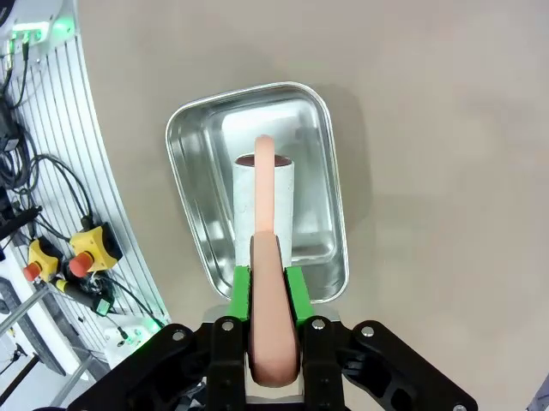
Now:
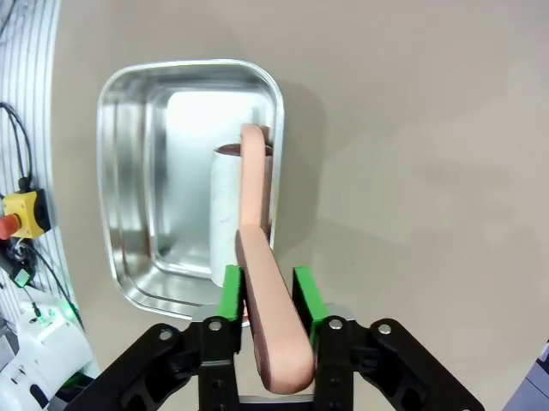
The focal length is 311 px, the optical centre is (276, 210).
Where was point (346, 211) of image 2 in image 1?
[396, 183]
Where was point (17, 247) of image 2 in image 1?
[92, 281]
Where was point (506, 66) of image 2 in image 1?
[505, 25]
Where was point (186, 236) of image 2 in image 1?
hidden
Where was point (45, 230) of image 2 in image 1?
[117, 259]
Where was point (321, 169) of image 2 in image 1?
[368, 153]
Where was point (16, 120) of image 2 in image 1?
[62, 166]
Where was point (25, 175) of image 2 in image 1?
[86, 214]
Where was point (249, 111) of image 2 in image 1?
[296, 117]
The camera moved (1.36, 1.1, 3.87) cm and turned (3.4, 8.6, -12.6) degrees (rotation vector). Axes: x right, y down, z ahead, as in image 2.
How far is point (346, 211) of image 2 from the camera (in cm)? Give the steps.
Same point in image 1: (396, 183)
Lens distortion: too large to triangulate
Depth ≈ 23.9 cm
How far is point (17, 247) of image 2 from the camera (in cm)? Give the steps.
Same point in image 1: (92, 281)
Lens distortion: too large to triangulate
Depth ≈ 46.5 cm
